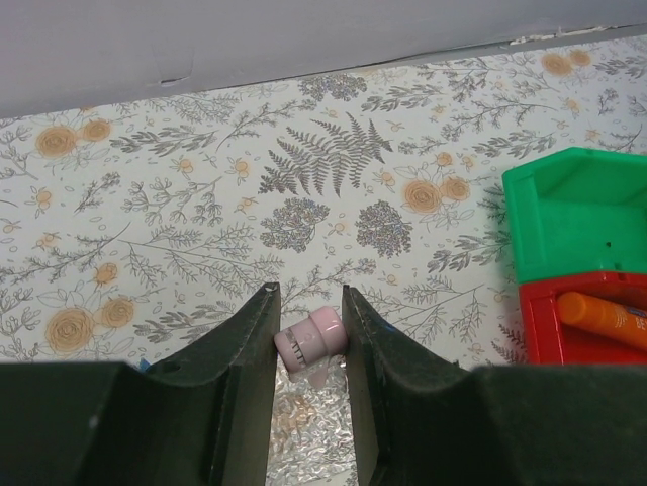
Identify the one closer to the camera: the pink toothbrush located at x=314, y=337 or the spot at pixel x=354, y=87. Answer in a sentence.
The pink toothbrush located at x=314, y=337 is closest.
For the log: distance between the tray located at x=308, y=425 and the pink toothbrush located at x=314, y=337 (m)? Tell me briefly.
Around 0.238 m, point to point.
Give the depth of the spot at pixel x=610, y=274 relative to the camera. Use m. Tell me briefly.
Depth: 0.317 m.
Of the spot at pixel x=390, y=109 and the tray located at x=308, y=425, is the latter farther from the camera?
no
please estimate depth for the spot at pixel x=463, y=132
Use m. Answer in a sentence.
I'd say 0.459 m.
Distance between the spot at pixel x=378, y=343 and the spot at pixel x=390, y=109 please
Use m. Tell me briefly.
About 0.421 m.
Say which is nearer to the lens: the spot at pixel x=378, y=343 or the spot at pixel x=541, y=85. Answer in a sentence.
Pretty sure it's the spot at pixel x=378, y=343.
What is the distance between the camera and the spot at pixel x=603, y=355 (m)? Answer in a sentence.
It's roughly 0.358 m from the lens.
